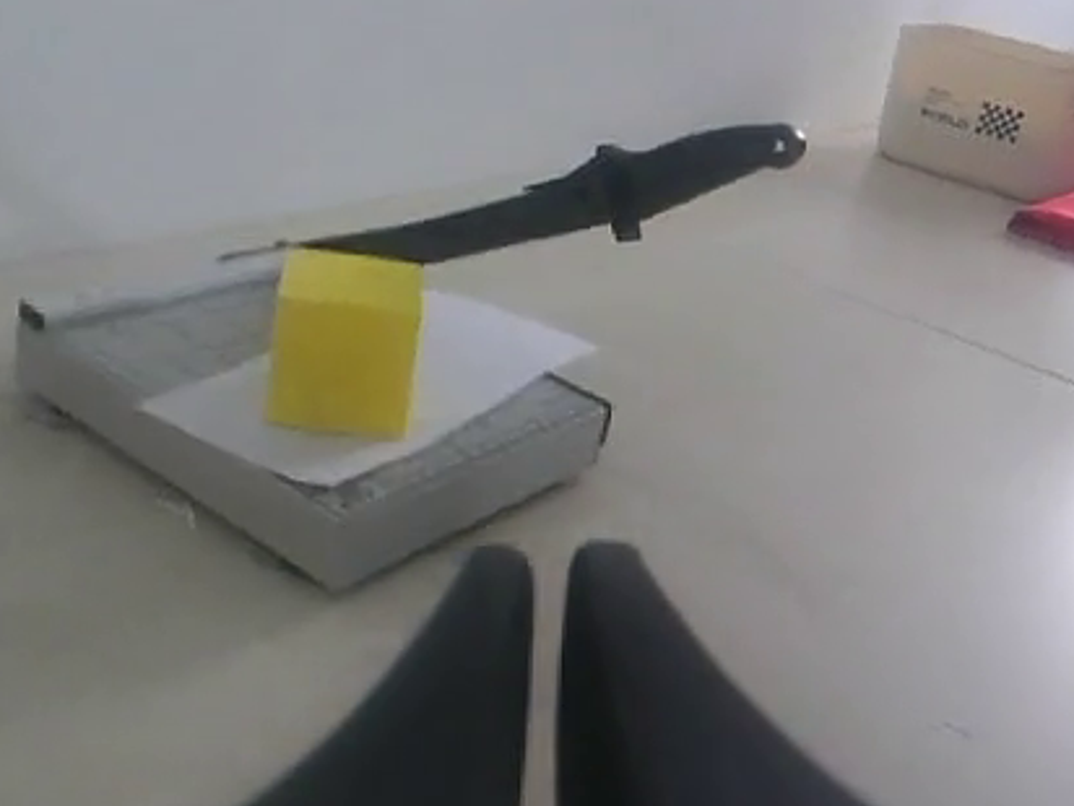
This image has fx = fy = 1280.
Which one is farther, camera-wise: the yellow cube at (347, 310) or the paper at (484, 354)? The paper
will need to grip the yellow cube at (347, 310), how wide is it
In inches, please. Roughly 2.4 inches
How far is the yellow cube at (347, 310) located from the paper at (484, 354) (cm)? Roughly 12.9 centimeters
